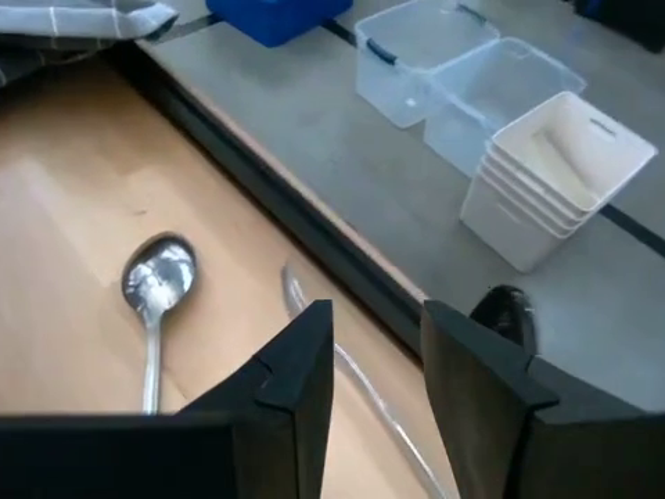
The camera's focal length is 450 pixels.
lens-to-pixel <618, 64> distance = 2.05 m
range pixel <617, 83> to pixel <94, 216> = 2.31 m
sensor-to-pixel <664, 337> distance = 1.29 m
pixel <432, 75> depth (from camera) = 1.41 m
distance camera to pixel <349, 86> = 1.75 m
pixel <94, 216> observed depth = 0.28 m
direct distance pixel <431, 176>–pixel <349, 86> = 0.52 m
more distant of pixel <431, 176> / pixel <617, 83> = Pixel <617, 83>
